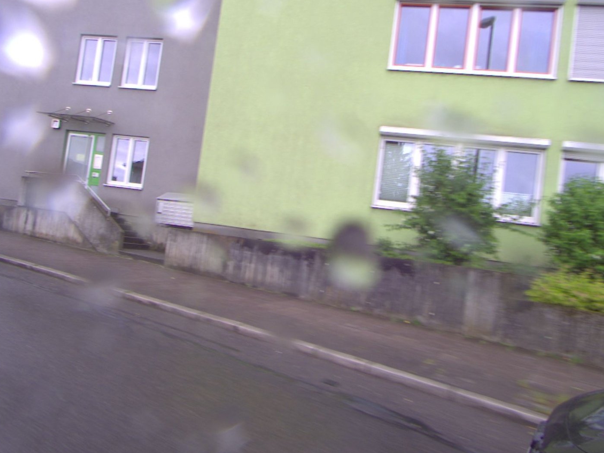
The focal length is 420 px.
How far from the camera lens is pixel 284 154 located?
10.5 m

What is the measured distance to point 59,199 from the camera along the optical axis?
13.0 m

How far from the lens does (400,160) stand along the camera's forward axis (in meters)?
10.2

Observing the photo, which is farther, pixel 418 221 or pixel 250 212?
pixel 250 212

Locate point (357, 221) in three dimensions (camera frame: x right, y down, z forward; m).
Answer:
(1.31, -0.10, 10.00)

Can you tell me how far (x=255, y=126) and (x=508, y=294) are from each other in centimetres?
683

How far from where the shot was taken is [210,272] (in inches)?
397

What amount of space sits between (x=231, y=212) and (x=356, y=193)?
3125 mm

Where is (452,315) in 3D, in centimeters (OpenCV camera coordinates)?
(259, 147, 721)

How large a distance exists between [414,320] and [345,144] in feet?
14.8

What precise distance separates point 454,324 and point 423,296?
69 centimetres

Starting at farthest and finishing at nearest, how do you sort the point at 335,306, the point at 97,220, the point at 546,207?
the point at 97,220
the point at 546,207
the point at 335,306

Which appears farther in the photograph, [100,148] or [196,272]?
[100,148]

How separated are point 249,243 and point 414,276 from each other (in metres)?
3.85

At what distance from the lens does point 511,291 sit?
6.95 metres

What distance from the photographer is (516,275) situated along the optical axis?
698 centimetres

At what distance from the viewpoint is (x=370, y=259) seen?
8108mm

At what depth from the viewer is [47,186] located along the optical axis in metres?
13.3

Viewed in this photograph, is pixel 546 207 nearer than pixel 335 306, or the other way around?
pixel 335 306

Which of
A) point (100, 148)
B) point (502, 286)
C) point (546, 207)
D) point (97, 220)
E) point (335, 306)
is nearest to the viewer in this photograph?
point (502, 286)

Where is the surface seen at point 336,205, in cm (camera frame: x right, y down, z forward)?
(81, -48, 1012)

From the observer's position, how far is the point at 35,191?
13517mm

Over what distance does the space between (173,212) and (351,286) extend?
7088mm
